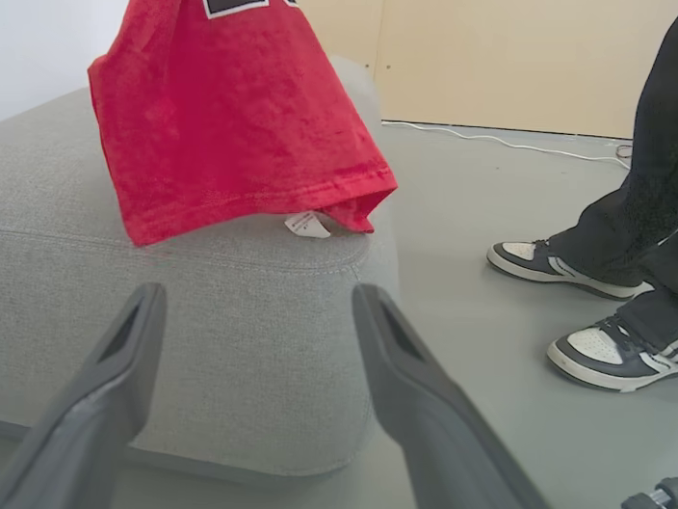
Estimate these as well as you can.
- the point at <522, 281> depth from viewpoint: 106.6 centimetres.
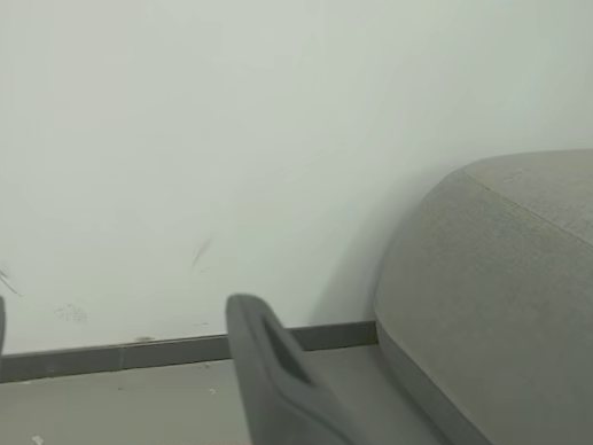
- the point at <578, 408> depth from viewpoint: 55.6 centimetres.
